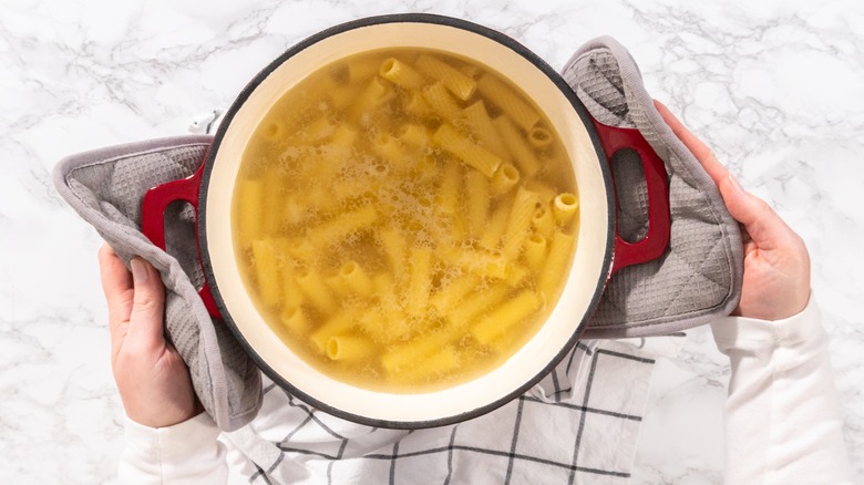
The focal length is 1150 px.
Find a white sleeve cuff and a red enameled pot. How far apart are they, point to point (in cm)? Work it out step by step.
White sleeve cuff: pixel (767, 330), depth ≈ 77.0 cm
Red enameled pot: pixel (589, 236), depth ≈ 76.1 cm
Difference across the image ≈ 13.5 cm
Depth difference = 77.0 − 76.1 = 0.9 cm
Distance = √(difference across the image² + depth difference²) = √(13.5² + 0.9²) = 13.5 cm
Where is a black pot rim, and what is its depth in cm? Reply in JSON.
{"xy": [407, 20], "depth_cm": 72.9}
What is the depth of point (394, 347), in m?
0.790
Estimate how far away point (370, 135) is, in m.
0.780
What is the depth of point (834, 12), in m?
0.925
